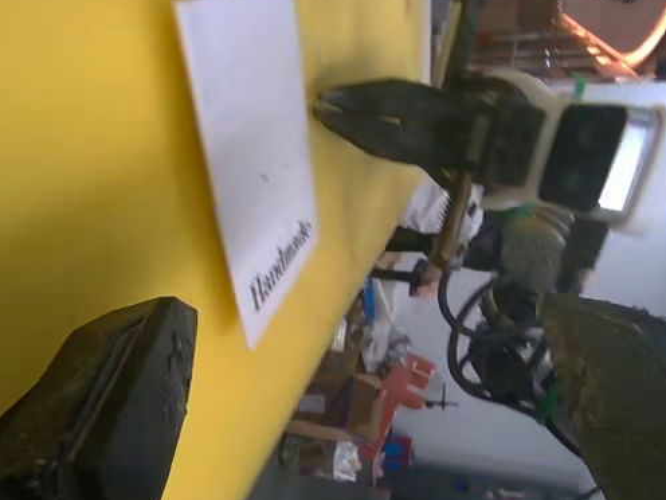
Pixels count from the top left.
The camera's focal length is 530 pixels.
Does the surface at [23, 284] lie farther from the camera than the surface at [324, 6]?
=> no
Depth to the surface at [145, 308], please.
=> 0.083 meters
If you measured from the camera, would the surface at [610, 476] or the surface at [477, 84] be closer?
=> the surface at [610, 476]
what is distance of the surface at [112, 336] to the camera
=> 0.074 meters
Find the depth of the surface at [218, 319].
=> 0.132 meters
